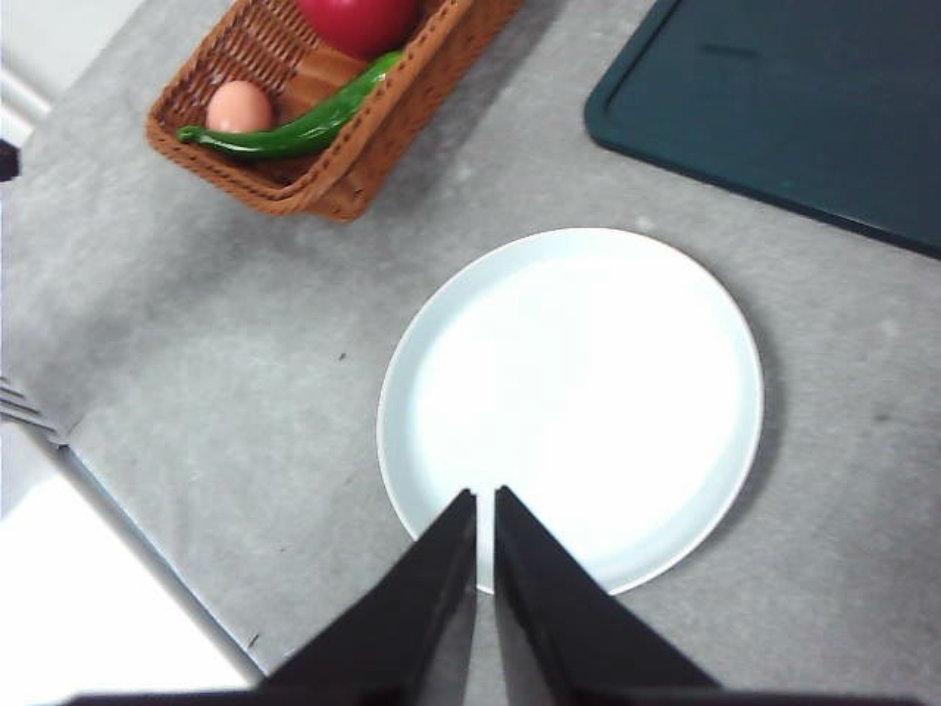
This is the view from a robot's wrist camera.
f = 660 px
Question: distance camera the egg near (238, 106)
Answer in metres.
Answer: 0.453 m

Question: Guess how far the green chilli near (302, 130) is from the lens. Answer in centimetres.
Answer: 43.2 cm

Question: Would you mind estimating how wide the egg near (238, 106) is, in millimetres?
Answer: 42 mm

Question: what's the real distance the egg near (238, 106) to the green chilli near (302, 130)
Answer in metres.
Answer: 0.058 m

